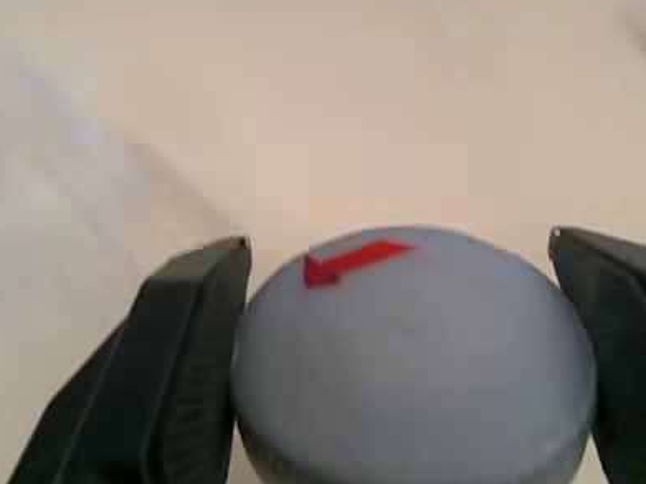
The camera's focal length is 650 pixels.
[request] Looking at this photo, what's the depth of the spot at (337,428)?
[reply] Approx. 2.8 in
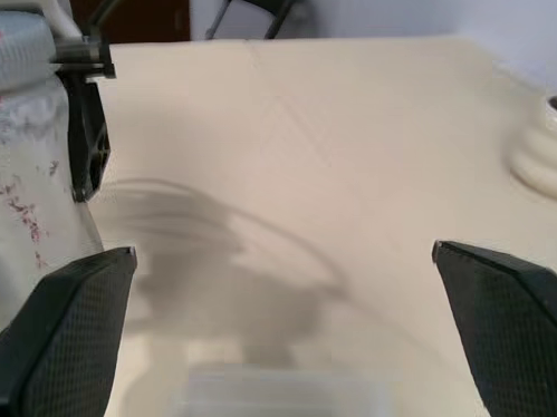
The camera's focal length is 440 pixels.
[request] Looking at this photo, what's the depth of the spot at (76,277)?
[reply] Approx. 2.9 in
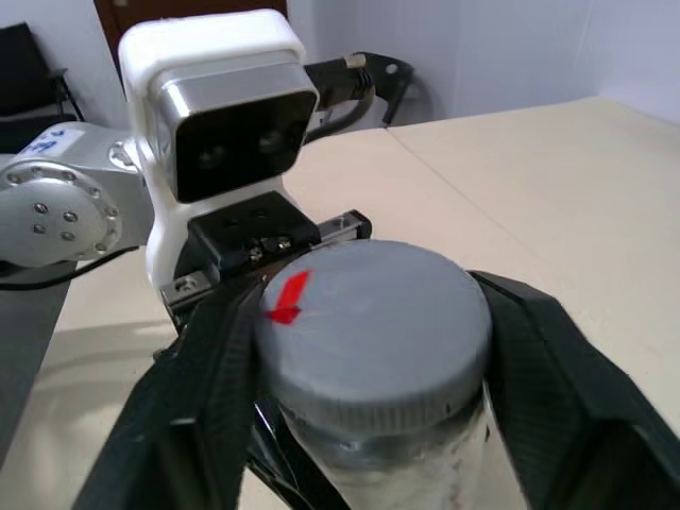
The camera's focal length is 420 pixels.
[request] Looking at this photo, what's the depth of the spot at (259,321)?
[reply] Approx. 3.3 in
